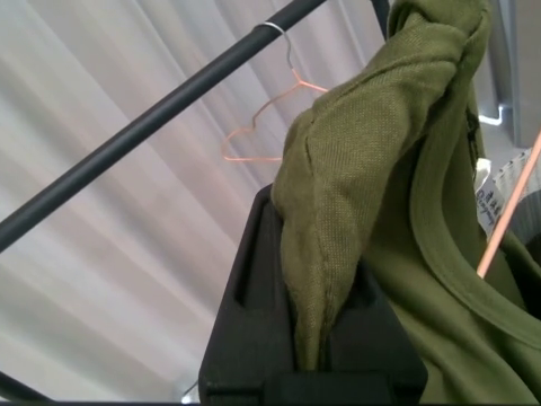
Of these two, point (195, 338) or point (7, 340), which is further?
point (195, 338)

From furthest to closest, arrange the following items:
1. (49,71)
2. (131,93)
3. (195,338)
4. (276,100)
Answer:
(195,338)
(276,100)
(131,93)
(49,71)

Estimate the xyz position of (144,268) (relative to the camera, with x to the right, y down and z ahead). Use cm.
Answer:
(-41.3, 21.7, 117.9)

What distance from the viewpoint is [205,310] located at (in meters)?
1.359

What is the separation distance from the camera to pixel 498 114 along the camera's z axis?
1727 millimetres

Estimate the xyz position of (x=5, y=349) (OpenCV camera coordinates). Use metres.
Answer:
(-0.768, 0.423, 1.012)

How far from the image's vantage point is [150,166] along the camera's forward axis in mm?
1081

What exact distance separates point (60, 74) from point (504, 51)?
156.9 centimetres

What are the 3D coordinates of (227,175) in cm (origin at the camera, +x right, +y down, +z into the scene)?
(-14.5, -9.3, 121.9)

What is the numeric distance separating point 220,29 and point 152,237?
26.30 inches

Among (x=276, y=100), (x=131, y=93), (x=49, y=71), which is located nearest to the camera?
(x=49, y=71)

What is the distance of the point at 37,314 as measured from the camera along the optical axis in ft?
3.418

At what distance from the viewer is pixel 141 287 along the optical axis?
3.936 ft

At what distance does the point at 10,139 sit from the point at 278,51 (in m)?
0.802

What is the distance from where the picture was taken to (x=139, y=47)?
3.103 ft

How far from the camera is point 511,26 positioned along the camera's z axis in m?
1.339

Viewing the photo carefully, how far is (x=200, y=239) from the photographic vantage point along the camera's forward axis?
4.132 feet

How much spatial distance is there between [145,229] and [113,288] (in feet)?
0.719

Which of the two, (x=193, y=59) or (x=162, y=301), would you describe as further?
(x=162, y=301)

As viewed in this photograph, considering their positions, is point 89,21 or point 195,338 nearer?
point 89,21

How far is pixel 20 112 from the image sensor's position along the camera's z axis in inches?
33.44

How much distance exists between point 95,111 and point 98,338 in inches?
29.35

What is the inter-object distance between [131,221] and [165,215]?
0.110 m
